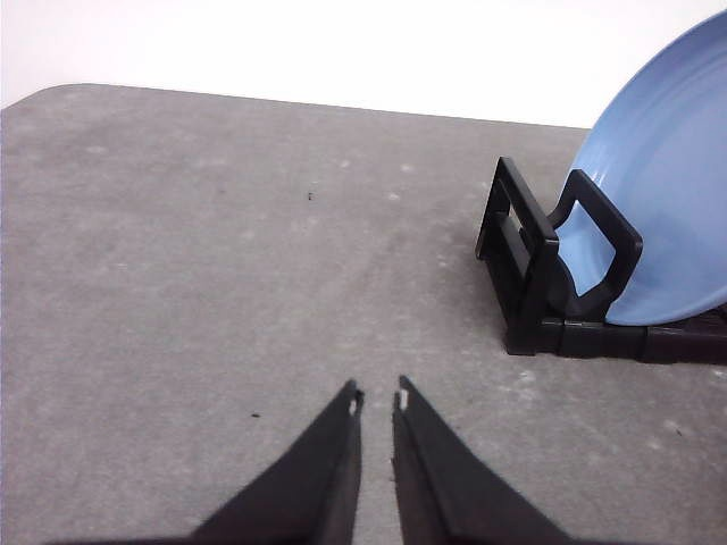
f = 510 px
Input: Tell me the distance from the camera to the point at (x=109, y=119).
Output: 57.7cm
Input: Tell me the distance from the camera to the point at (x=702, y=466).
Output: 25.5cm
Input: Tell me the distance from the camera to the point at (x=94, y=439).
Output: 23.4cm
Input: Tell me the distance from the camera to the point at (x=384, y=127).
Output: 65.0cm
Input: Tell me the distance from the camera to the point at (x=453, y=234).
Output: 43.2cm
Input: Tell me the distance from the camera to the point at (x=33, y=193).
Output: 42.1cm
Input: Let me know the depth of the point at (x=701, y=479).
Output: 24.9cm
